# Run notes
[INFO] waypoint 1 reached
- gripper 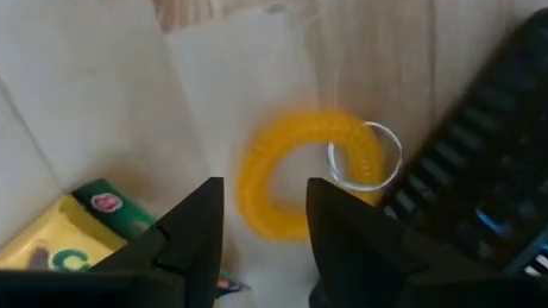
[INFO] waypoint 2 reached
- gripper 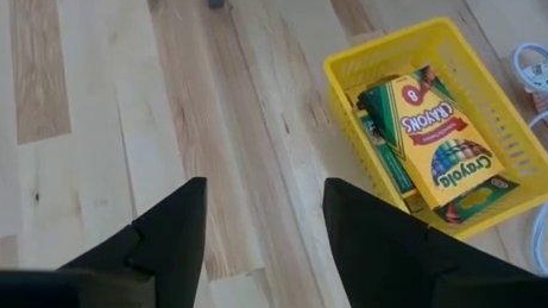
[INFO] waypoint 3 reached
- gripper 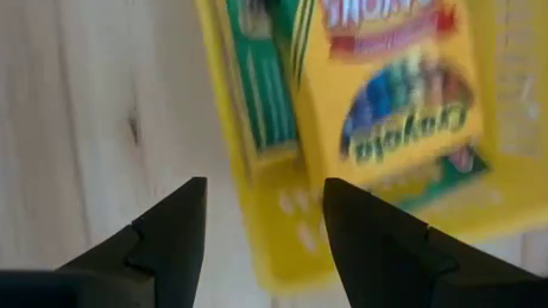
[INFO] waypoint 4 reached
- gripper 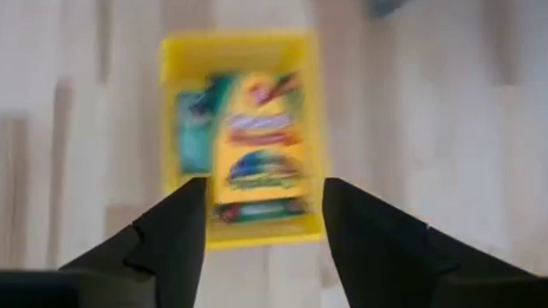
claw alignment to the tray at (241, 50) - left 0.2 cm, then up 0.7 cm
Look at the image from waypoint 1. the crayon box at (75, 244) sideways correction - left 5.6 cm
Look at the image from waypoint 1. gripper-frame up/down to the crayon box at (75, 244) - down 1.6 cm
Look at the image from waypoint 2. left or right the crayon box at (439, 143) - right
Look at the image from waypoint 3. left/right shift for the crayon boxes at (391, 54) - right 4.3 cm
